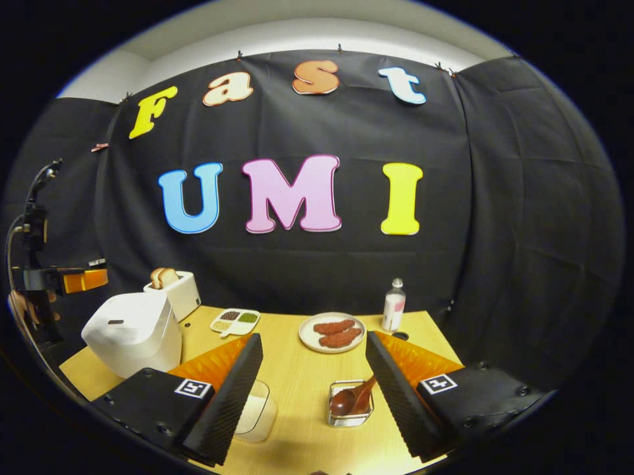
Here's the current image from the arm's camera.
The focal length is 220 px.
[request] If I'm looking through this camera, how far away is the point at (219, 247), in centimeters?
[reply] 76.4 cm
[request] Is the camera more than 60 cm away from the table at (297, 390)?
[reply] No
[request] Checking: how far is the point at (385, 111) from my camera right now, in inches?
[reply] 27.1 in
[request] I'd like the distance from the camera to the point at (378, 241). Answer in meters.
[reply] 0.767 m
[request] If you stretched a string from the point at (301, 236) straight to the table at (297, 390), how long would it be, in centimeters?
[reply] 56.5 cm
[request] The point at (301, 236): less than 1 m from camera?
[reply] Yes
